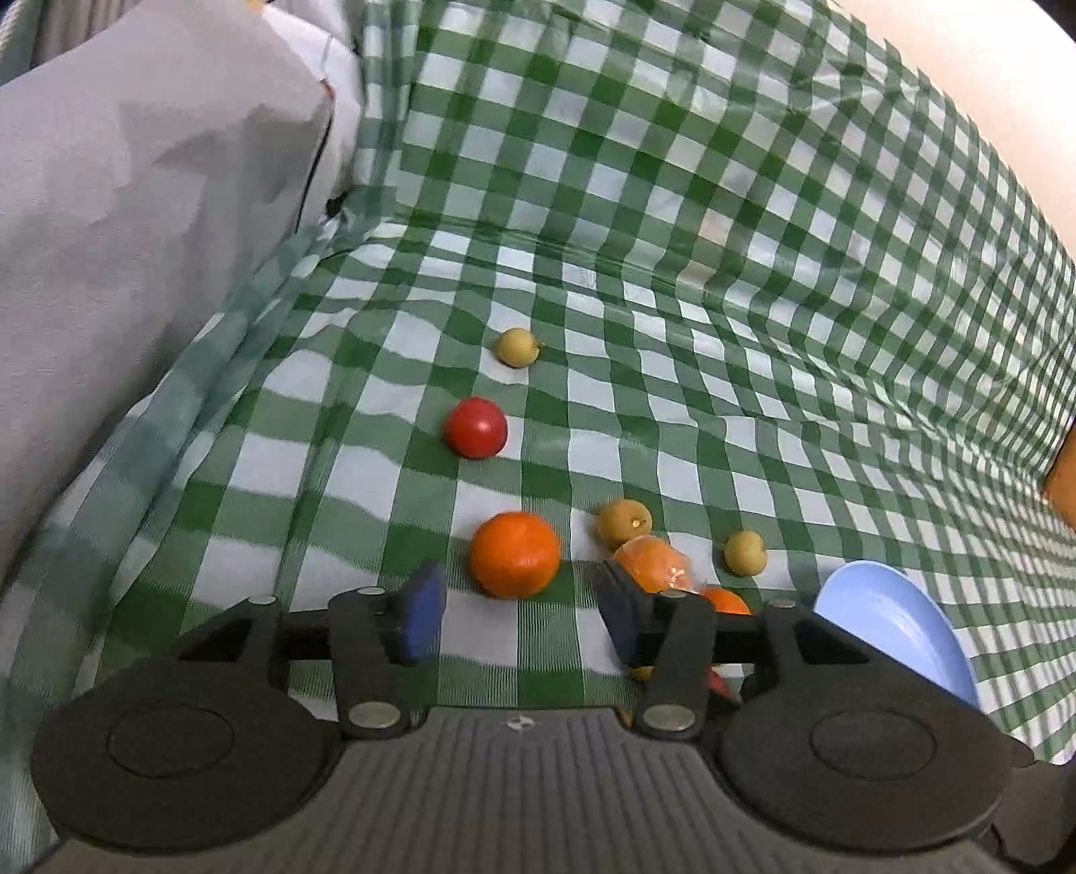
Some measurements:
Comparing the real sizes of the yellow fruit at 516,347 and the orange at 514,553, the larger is the orange.
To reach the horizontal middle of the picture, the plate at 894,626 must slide left.
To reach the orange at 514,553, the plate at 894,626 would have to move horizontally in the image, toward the left.
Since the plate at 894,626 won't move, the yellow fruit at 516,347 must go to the right in the image to meet it.
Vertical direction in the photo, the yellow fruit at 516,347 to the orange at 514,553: down.
